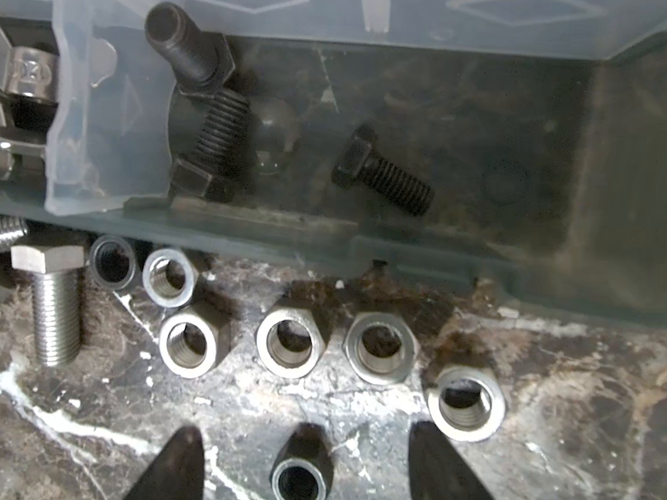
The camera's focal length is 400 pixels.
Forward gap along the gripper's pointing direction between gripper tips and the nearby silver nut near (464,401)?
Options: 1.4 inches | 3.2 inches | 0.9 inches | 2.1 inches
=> 1.4 inches
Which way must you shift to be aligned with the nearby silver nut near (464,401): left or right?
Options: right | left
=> right
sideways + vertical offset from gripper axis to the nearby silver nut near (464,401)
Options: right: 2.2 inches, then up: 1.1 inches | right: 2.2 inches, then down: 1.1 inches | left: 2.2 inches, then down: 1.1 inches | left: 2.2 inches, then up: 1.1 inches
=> right: 2.2 inches, then down: 1.1 inches
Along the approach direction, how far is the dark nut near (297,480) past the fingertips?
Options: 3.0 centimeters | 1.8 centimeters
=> 3.0 centimeters
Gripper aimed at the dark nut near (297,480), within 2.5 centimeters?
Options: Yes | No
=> No
